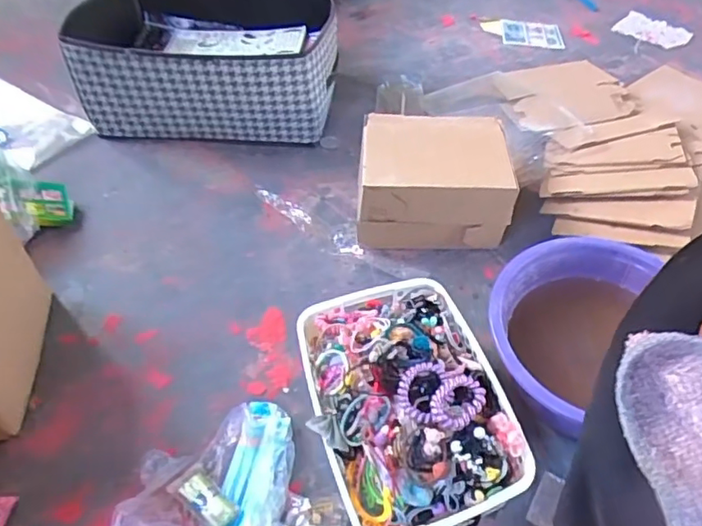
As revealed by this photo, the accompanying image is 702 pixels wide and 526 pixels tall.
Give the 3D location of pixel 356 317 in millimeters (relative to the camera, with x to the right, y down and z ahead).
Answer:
(11, 68, 726)

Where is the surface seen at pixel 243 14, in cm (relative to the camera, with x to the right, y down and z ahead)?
(-23.6, -56.7, 132.2)

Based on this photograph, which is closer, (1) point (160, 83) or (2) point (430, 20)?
(1) point (160, 83)

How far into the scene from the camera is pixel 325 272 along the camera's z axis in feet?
2.927

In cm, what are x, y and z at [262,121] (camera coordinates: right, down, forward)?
(-16.1, -27.0, 110.8)

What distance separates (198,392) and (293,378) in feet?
0.373

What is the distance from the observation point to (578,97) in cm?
107.4

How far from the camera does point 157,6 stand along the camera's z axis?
1329 millimetres

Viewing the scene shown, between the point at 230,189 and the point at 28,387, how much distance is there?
17.05 inches

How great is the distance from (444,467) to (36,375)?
533 mm

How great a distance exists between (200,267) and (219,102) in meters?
0.340

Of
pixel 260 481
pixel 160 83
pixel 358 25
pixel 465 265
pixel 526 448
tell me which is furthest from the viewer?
pixel 358 25

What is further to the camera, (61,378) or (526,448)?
(61,378)

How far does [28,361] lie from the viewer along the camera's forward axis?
0.782 metres

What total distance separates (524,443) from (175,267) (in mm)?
595

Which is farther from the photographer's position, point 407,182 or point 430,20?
point 430,20

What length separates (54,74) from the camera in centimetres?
125.6

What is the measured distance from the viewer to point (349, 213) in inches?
38.96

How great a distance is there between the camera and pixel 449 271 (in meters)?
0.878

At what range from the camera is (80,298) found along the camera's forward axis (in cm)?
89.1

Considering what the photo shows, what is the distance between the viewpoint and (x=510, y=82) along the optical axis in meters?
1.193

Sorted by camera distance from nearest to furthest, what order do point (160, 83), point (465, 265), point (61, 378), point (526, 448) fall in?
1. point (526, 448)
2. point (61, 378)
3. point (465, 265)
4. point (160, 83)

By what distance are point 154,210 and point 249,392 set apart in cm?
40.9
